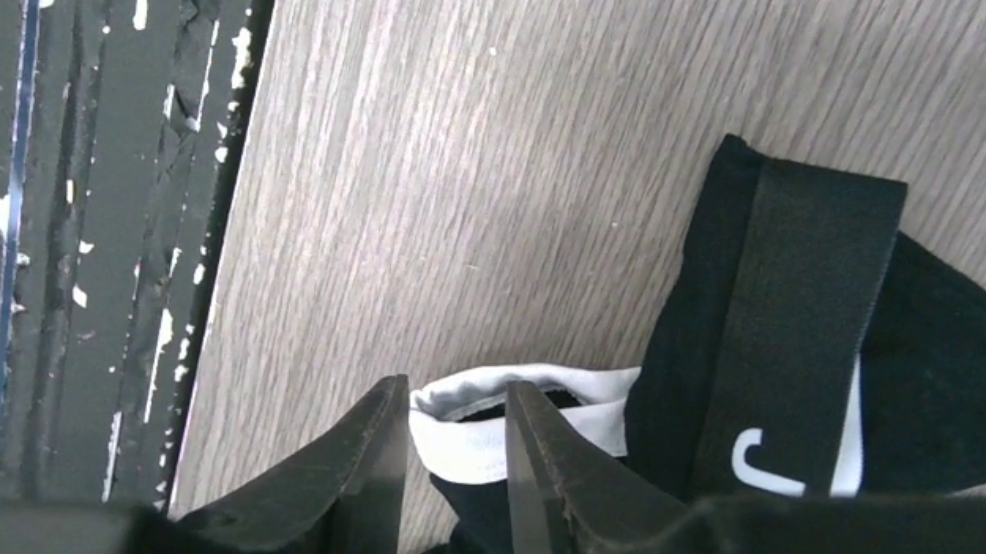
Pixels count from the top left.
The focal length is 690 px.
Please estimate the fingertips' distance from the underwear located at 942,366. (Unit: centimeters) Approximately 12.0 cm.
